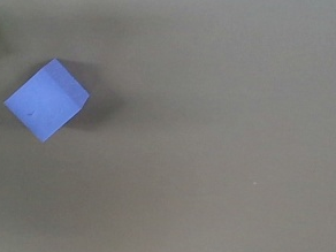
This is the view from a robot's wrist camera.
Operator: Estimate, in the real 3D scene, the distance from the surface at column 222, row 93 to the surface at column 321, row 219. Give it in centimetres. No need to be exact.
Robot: Just about 22 cm.
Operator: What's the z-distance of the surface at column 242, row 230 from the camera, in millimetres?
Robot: It's about 600 mm away.
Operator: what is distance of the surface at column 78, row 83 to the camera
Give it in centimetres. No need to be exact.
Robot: About 53 cm.
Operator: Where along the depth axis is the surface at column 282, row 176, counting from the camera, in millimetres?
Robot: 572 mm or so.
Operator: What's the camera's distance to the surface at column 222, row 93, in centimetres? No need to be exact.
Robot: 54 cm from the camera.
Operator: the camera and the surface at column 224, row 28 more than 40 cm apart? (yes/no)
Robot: Yes
